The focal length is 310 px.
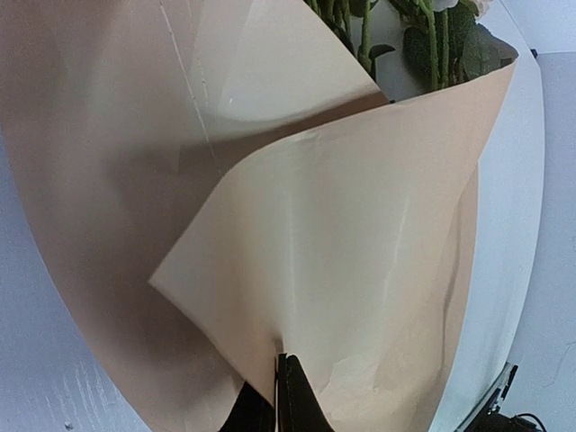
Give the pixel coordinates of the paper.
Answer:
(360,261)

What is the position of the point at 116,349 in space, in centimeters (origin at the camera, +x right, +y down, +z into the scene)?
(-5.6, 4.8, 8.7)

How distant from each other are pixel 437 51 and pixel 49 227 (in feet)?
0.69

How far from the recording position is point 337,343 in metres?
0.14

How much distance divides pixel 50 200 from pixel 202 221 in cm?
5.0

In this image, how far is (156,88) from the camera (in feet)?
0.28

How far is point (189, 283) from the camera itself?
0.10m

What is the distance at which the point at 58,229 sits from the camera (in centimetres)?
7.5

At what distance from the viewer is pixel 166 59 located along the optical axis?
0.09 metres

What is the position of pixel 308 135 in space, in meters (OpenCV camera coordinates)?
(0.010, -0.028, 0.112)

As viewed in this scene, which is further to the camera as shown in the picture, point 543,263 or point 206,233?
point 543,263

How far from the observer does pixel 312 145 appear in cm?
11.3

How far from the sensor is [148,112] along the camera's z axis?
0.280ft

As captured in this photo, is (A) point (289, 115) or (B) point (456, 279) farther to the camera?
(B) point (456, 279)

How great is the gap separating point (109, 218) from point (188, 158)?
0.103ft

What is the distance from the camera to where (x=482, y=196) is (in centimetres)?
24.9

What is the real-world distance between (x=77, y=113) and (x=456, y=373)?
0.42 m
